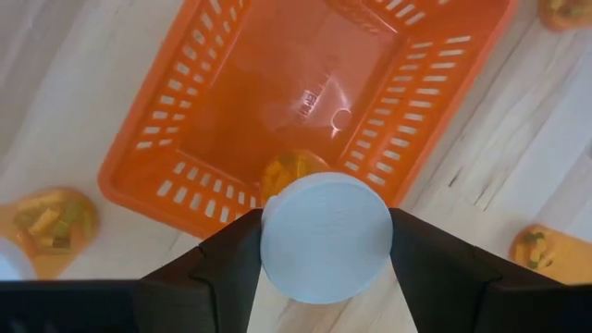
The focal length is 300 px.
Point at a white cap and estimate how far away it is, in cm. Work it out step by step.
Position in the image: (326, 235)
Edge pixels: (261, 238), (391, 238)
Size in the image = 391 - 261 = 130 px
Physical size ~ 4.3 cm
Distance from the camera = focal length * physical size / size in the image = 300 * 4.3 / 130 = 9.9 cm
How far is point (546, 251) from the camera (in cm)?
20.9
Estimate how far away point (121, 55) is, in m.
0.151
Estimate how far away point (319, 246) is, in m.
0.095
